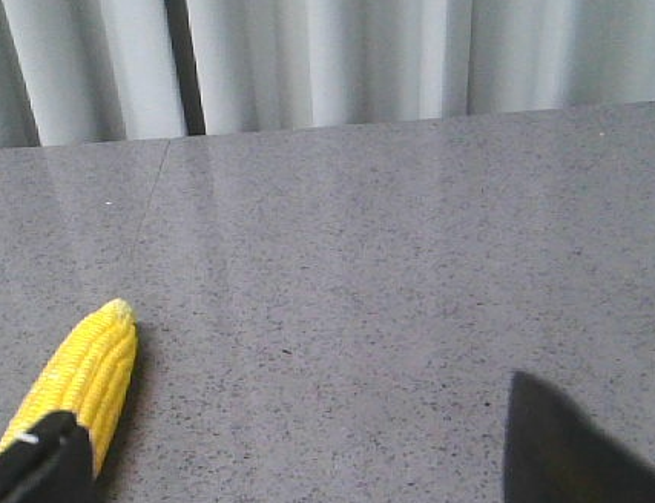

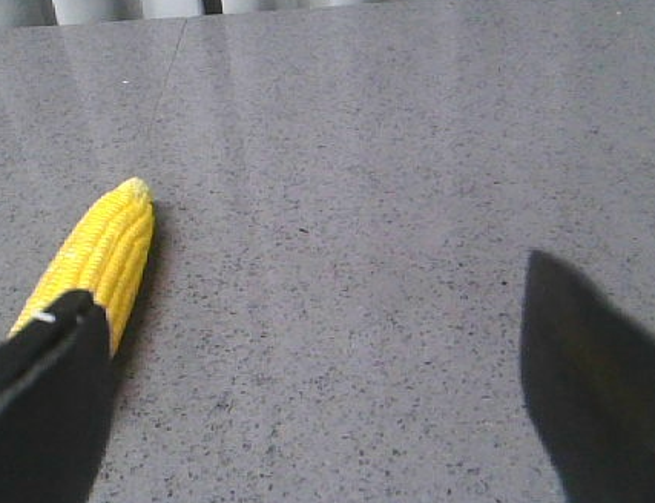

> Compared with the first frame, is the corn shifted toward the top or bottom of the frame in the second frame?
top
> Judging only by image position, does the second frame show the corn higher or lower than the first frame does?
higher
